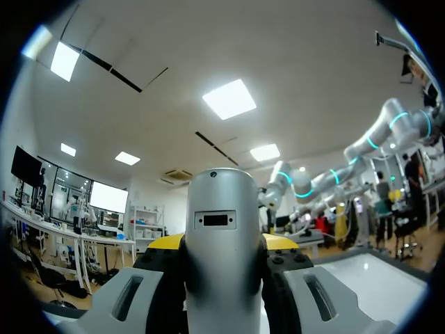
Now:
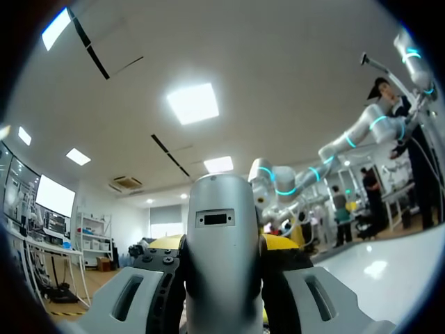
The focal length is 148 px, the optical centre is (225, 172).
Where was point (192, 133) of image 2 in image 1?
[234, 127]
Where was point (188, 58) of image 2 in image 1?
[212, 60]
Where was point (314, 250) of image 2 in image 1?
[356, 240]
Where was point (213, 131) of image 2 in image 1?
[254, 123]
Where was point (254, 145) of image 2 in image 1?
[297, 131]
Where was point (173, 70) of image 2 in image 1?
[201, 74]
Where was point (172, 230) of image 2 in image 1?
hidden
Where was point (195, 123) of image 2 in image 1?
[235, 117]
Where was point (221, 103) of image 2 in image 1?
[256, 96]
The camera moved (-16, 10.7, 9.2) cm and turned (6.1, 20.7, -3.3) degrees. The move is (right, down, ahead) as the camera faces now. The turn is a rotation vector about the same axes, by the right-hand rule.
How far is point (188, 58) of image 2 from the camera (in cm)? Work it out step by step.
In image 1: (212, 60)
Lens distortion: too large to triangulate
Depth ≈ 125.1 cm
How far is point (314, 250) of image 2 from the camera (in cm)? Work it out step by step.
In image 1: (356, 240)
Lens distortion: too large to triangulate
Depth ≈ 290.0 cm
